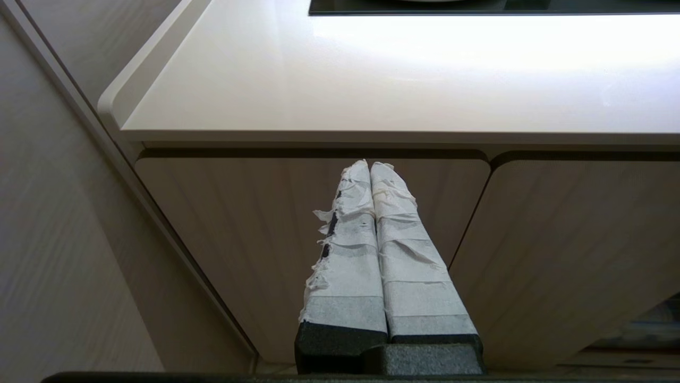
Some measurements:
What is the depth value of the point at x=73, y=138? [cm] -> 36.2 cm
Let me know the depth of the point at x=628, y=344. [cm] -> 92.4 cm
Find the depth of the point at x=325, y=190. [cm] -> 40.4 cm
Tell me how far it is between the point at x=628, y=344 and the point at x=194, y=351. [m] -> 1.095 m
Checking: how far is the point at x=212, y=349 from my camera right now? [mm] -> 735 mm
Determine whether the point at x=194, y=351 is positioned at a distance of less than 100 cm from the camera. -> yes
